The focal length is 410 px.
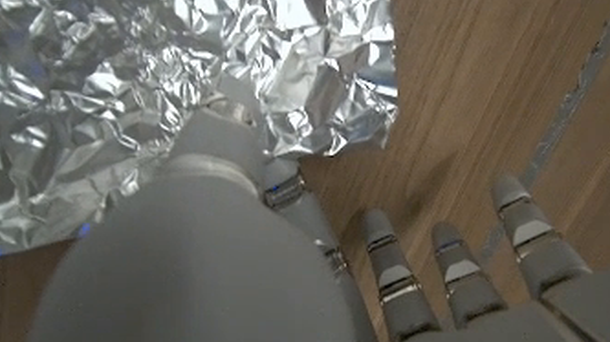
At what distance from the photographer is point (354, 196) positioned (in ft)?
0.678

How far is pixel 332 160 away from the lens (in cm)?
19.3

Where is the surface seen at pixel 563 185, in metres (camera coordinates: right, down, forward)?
(0.202, 0.009, 0.294)

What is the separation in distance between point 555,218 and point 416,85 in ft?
0.672

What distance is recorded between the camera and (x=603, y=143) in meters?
0.296

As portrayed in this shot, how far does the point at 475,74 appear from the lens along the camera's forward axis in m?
0.211

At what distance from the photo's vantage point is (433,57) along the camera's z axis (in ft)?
0.641

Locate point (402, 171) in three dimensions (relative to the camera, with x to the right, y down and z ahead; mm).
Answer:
(53, 0, 214)

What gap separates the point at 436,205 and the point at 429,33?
93 mm

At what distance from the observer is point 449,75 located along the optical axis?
0.204 meters

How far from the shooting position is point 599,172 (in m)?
0.312

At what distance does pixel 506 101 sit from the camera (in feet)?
0.751

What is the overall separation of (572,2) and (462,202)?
0.118 meters

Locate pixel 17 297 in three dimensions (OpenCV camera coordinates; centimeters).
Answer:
(-9.9, 4.2, 15.6)

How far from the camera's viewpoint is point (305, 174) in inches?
7.40

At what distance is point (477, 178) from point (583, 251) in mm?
213
